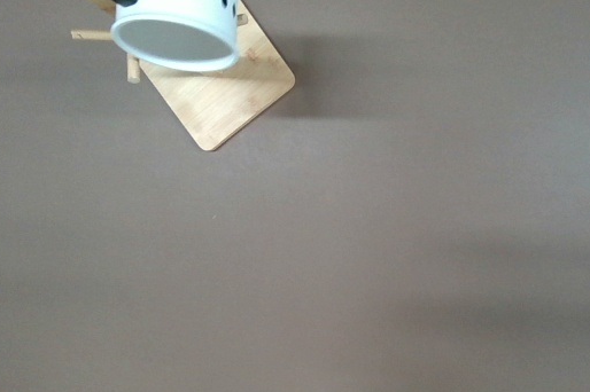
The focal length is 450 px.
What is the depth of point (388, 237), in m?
0.619
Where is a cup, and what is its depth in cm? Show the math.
Location: (175, 24)
Endpoints: (111, 26), (235, 26)
Size in pixels = 235 − 111 = 124 px
Real size ≈ 9.0 cm
Depth = focal length × real size / size in pixels = 450 × 9.0 / 124 = 32.7 cm
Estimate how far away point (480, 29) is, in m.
0.564
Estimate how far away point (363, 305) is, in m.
0.639
